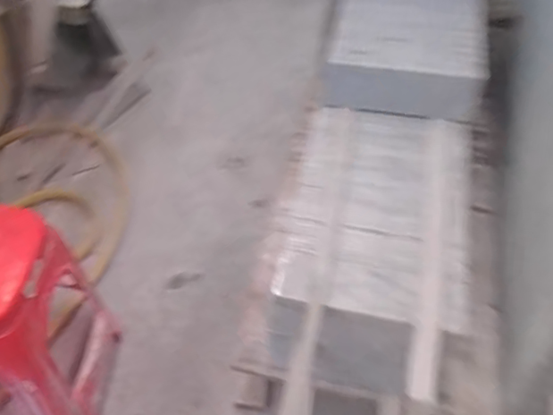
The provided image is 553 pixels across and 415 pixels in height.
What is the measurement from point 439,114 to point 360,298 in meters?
0.54

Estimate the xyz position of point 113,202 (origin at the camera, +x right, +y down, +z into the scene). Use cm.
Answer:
(-54.6, -1.7, 186.1)

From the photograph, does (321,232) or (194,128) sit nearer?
(321,232)

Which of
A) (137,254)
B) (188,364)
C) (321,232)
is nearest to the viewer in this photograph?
(321,232)

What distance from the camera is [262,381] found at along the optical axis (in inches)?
51.73

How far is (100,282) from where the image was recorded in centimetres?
156.9

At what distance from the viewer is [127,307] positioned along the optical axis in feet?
5.06

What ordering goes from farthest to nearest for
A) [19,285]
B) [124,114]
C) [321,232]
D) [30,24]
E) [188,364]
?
1. [124,114]
2. [30,24]
3. [188,364]
4. [321,232]
5. [19,285]

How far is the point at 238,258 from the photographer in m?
1.55

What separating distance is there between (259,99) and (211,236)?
2.550ft

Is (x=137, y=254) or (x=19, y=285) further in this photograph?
(x=137, y=254)

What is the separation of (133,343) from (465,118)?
96.2 centimetres

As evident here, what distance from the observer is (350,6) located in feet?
4.90

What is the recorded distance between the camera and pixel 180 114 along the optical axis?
2.18 meters

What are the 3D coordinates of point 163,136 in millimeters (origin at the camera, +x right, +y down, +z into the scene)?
(-423, -261, 2103)

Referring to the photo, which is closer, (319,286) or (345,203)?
(319,286)

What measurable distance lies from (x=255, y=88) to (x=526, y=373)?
1.52 meters

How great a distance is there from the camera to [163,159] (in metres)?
1.96

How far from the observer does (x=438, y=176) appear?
1220 mm

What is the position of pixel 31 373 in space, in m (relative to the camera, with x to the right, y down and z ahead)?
(-0.496, 0.336, 1.092)

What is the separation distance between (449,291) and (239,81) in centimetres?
148.5

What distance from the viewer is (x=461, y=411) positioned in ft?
3.50

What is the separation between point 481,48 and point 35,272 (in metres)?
1.03
